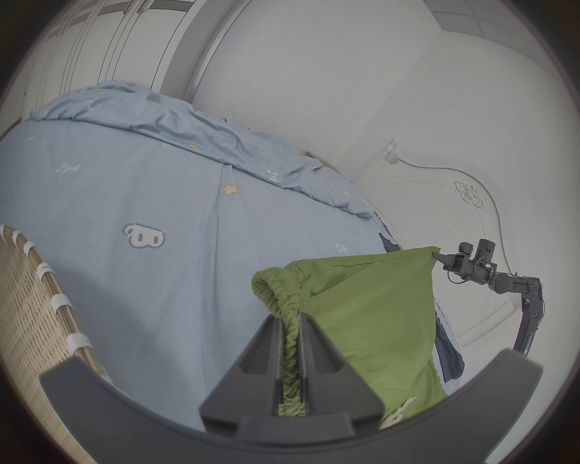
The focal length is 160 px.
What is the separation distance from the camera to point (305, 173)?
0.535 meters

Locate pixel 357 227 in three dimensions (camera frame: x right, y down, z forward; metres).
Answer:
(0.275, -0.019, 0.611)

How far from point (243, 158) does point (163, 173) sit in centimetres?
22.4

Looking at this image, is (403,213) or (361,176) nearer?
(403,213)

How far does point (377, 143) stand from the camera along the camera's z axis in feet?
3.961

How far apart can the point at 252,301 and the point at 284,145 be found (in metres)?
0.628

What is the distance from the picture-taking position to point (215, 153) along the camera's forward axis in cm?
35.9

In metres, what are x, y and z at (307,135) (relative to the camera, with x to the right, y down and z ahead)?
(0.170, -0.931, 1.354)

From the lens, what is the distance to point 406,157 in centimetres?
93.7

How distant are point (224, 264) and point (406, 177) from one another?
4.091 ft

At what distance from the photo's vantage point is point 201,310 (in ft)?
0.442

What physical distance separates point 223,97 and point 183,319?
1.474 metres

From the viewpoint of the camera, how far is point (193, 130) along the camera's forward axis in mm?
332

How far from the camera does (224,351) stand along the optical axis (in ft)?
0.392

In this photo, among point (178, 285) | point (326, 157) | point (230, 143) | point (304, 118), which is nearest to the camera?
point (178, 285)

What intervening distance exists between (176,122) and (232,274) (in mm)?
433

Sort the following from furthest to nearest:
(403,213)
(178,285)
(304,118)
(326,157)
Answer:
(326,157)
(304,118)
(403,213)
(178,285)

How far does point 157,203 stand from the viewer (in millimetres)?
183

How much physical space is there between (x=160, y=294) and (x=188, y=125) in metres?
0.431

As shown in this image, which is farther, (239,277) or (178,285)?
(239,277)

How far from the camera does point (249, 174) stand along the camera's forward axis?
0.406 m

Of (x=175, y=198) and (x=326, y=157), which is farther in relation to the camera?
(x=326, y=157)

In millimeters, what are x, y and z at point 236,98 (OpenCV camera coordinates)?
(-422, -1068, 977)
